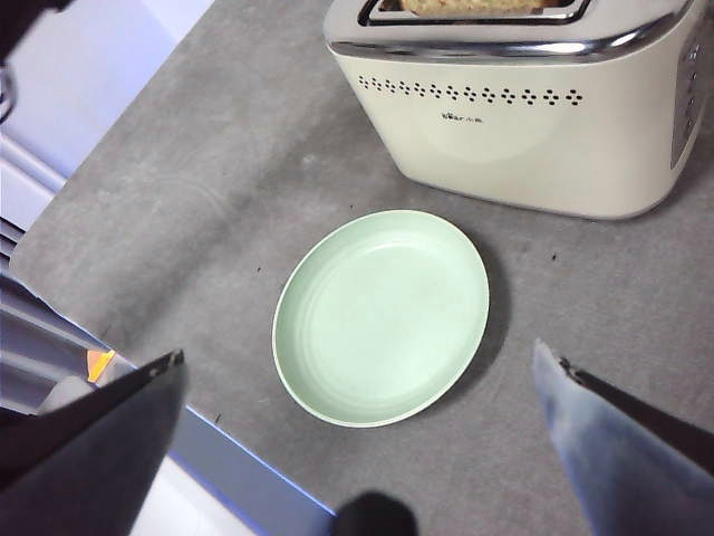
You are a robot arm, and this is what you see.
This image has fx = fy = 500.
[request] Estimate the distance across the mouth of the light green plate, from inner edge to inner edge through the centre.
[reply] 18.8 cm
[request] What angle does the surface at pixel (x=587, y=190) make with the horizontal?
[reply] 89°
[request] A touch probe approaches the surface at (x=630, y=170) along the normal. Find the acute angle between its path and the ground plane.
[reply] 1°
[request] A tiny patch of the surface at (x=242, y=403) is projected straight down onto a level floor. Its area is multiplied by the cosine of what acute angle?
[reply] 0°
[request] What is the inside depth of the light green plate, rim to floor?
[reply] 1.9 cm
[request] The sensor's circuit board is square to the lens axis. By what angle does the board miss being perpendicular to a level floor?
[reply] 50°
